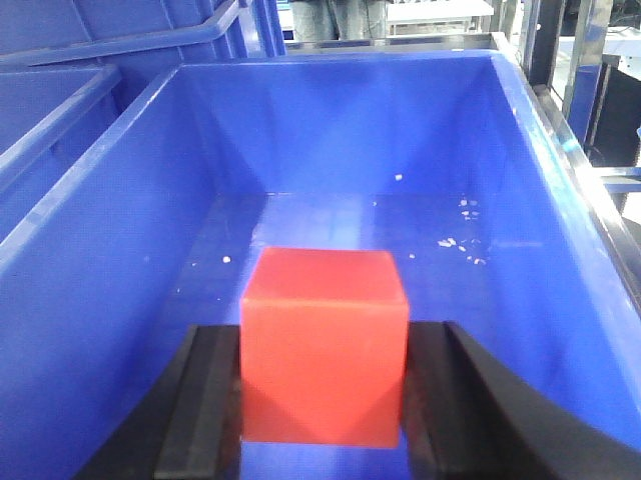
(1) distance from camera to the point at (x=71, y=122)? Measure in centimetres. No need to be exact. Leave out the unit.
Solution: 46
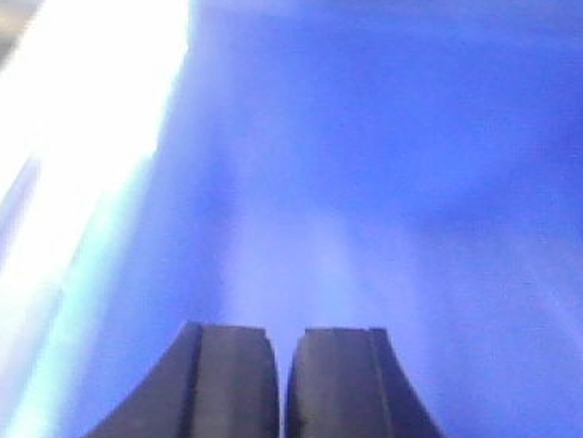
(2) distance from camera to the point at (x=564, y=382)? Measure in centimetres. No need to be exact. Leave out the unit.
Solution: 52
